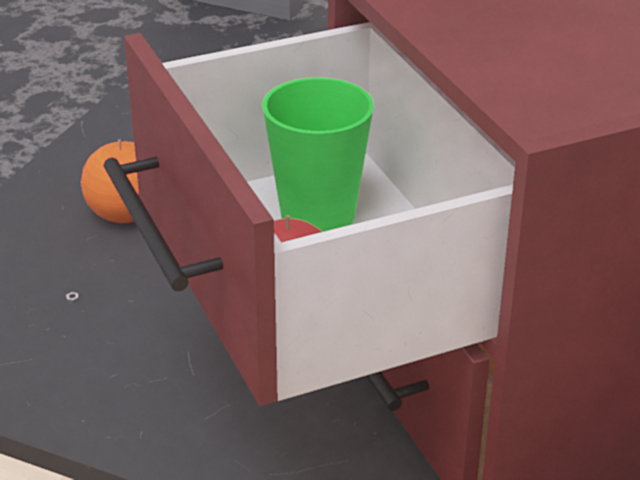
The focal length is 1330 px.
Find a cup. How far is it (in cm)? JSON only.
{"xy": [318, 157], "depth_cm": 90.2}
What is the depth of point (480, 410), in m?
0.898
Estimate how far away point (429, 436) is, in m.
0.971
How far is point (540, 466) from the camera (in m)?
0.927
